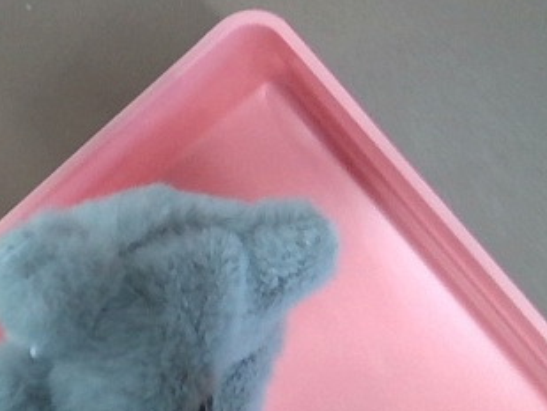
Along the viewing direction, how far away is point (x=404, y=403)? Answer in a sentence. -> I'd say 304 mm.
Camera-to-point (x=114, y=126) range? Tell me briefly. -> Around 208 mm.
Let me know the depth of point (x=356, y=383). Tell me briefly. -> Roughly 305 mm.
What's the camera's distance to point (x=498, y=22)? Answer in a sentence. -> Point (x=498, y=22) sits about 285 mm away.
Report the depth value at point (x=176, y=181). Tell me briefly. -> Looks like 301 mm.
